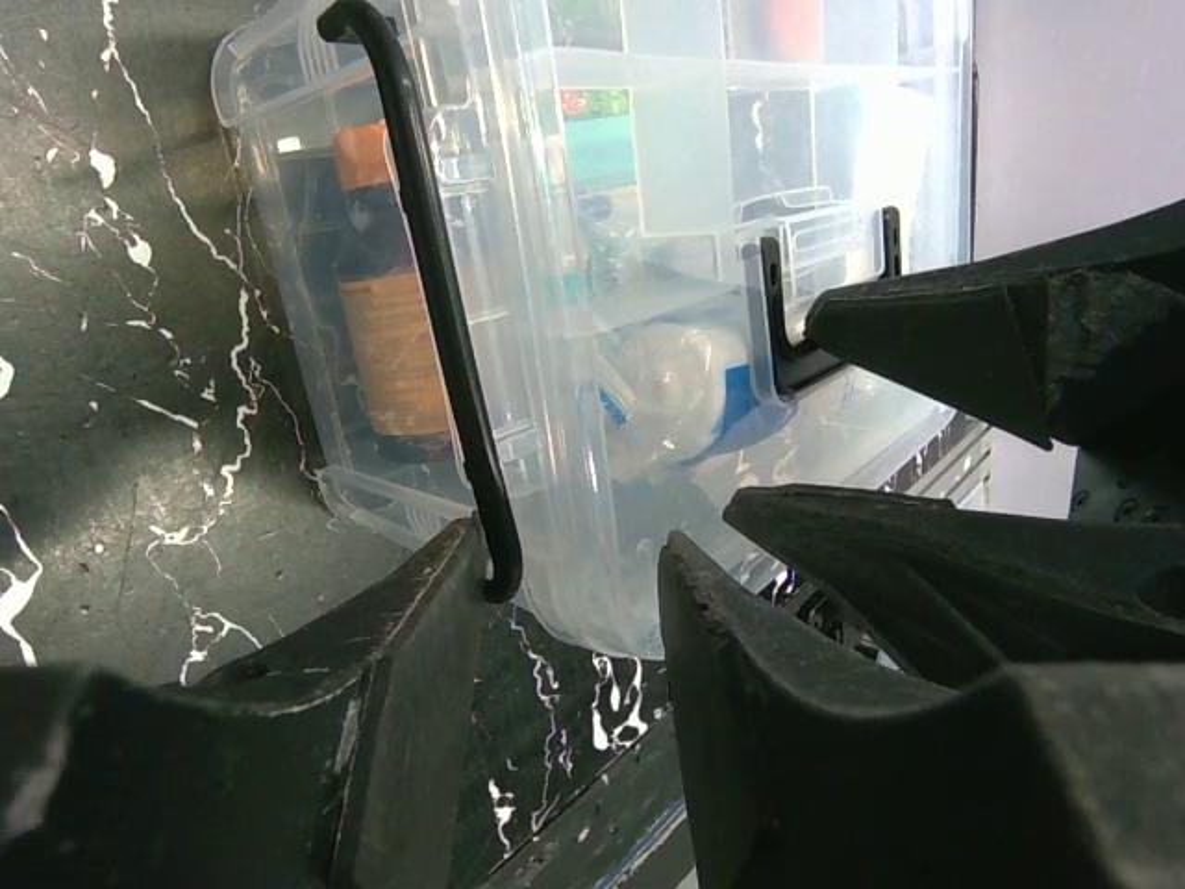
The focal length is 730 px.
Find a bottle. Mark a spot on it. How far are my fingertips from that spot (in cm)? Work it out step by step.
Where the fingertips would meet: pixel (570, 542), depth ≈ 14.9 cm
Bottle: pixel (376, 273), depth ≈ 20.7 cm
Ahead = object depth − fingertip depth = 20.7 − 14.9 = 5.8 cm
Right of the fingertips ≈ -5.6 cm
Down from the fingertips ≈ -6.9 cm
Straight-line distance = √(ahead² + right² + down²) = √(5.8² + (-5.6)² + (-6.9)²) = 10.6 cm
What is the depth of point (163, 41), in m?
0.19
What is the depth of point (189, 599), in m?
0.22
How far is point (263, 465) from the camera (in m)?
0.23
